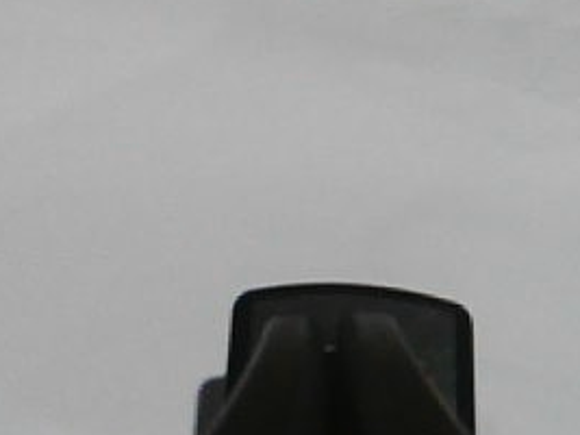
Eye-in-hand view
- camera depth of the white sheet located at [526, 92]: 9.0 inches.
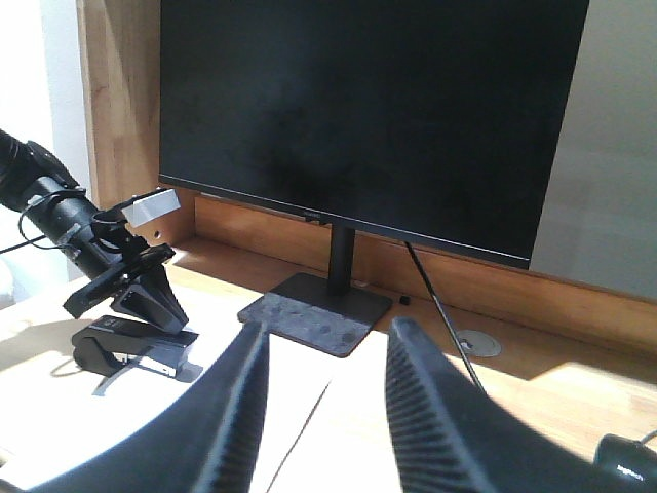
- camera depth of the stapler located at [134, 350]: 22.1 inches.
